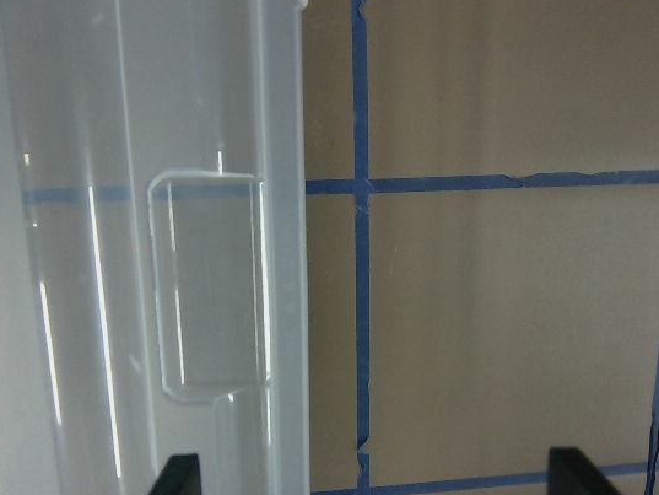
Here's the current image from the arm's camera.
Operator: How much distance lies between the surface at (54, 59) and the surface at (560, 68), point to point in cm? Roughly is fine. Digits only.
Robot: 33
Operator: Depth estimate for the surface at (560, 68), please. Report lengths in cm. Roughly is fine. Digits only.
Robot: 39
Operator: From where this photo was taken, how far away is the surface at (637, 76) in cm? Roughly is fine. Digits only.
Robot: 40
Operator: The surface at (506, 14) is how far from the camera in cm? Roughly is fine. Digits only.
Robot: 38
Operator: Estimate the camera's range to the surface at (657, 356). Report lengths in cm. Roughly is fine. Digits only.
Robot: 45
